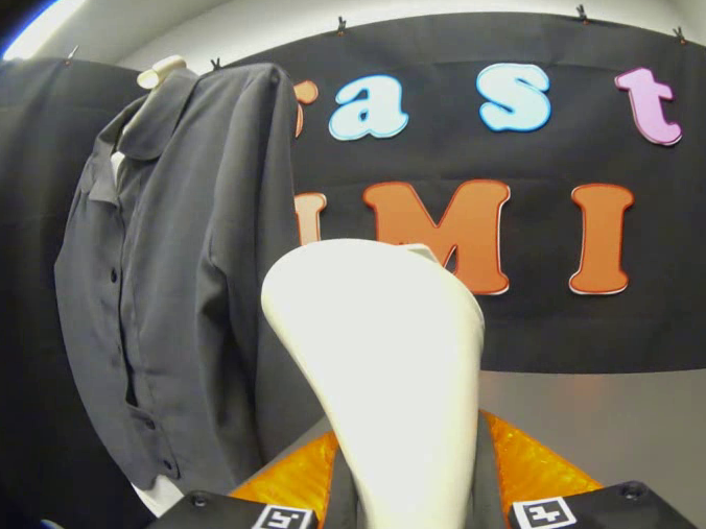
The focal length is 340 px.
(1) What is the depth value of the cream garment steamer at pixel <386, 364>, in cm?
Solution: 10.9 cm
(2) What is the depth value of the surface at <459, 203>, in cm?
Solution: 84.3 cm
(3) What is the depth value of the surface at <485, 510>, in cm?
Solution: 6.2 cm
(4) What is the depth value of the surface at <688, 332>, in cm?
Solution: 61.3 cm
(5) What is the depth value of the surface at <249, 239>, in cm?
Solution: 26.3 cm
